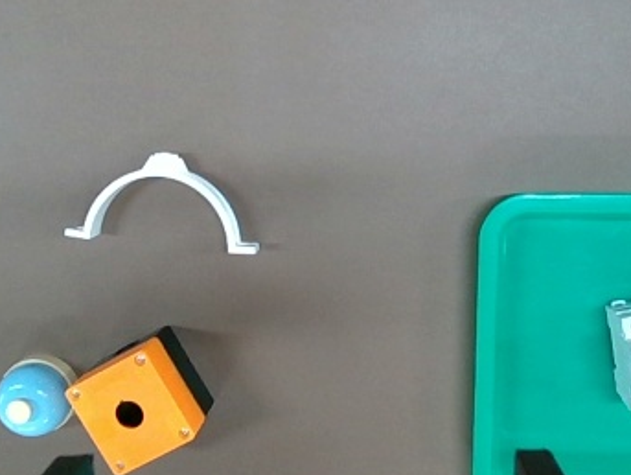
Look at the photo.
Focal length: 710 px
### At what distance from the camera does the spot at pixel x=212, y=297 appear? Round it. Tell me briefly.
About 23 inches.

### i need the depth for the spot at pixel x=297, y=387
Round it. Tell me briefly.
The spot at pixel x=297, y=387 sits about 23 inches away.

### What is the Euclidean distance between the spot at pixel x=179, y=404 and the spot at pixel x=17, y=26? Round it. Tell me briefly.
It's about 13 inches.

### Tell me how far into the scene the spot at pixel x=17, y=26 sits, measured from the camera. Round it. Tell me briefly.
About 22 inches from the camera.

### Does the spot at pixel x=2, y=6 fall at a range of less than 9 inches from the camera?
no

